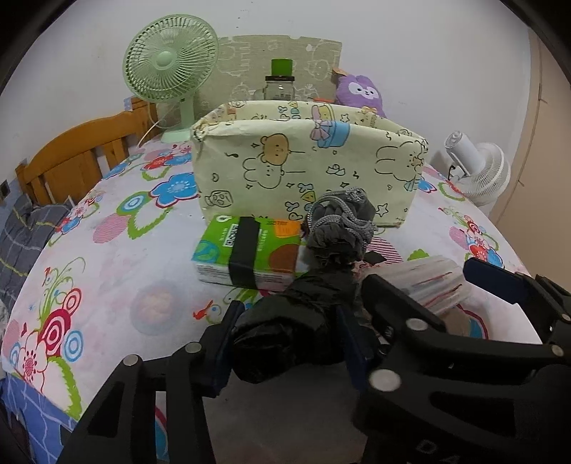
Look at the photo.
The black bag roll near column 285, row 338 appears at a camera distance of 3.1 inches.
The spot at pixel column 116, row 364 appears at a camera distance of 3.9 inches.
The spot at pixel column 134, row 349 appears at a camera distance of 4.3 inches.
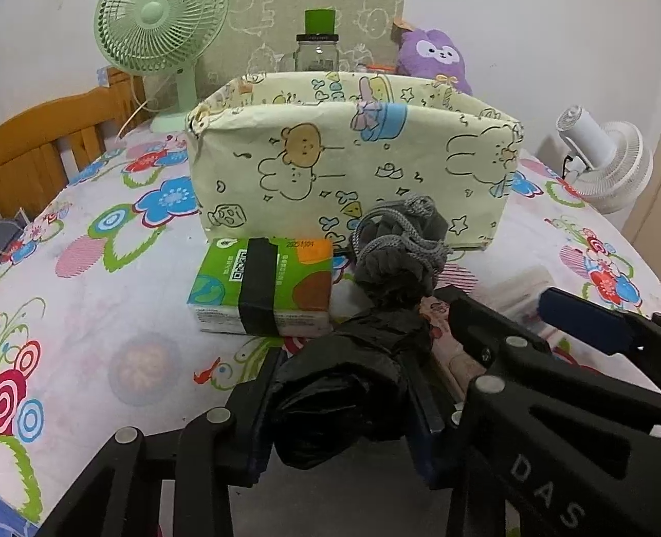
The black bag near column 335, row 394 appears at a camera distance of 3.1 inches.
The spot at pixel column 154, row 71 appears at a camera distance of 14.2 inches.
The spot at pixel column 107, row 344 appears at a camera distance of 5.9 inches.
